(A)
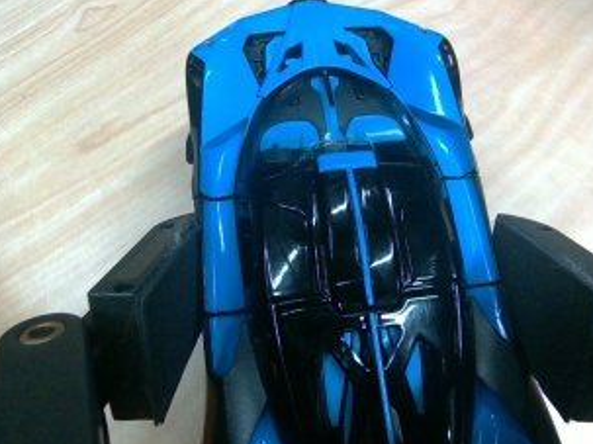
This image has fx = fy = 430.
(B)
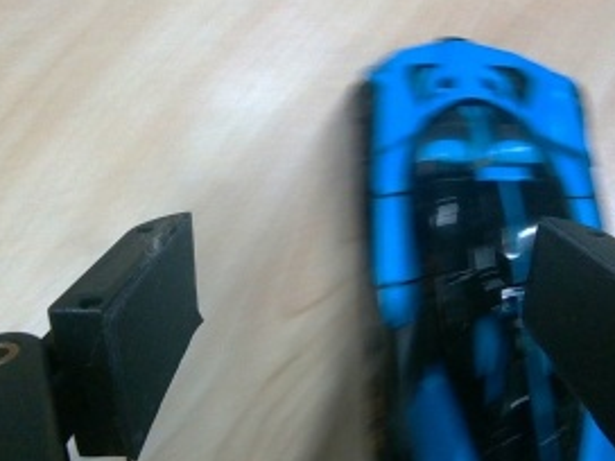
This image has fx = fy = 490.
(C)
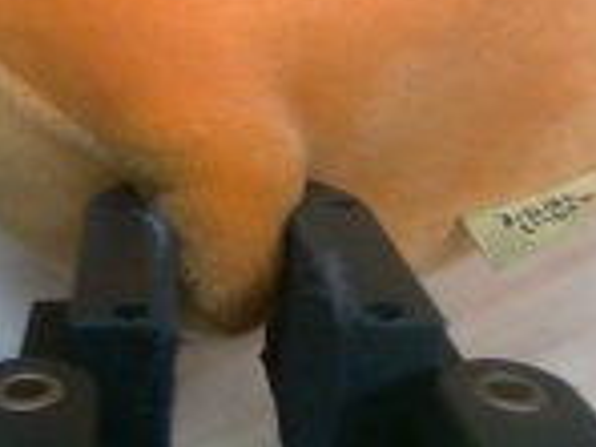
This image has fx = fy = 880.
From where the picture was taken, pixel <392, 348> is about 79 mm away.
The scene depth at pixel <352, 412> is 80 mm.
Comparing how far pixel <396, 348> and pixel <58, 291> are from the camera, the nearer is pixel <396, 348>.
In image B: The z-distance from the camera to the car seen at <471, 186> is 128 mm.
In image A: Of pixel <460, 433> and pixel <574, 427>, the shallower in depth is pixel <460, 433>.
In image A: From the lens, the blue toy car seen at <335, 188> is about 85 mm away.
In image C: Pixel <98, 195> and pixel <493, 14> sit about 69 mm from each other.
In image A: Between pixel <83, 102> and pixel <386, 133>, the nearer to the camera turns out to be pixel <386, 133>.
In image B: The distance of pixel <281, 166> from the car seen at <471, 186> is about 63 mm.
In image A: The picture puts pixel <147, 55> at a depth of 190 mm.
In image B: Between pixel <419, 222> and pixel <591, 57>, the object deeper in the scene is pixel <591, 57>.
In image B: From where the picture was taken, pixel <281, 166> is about 163 mm away.
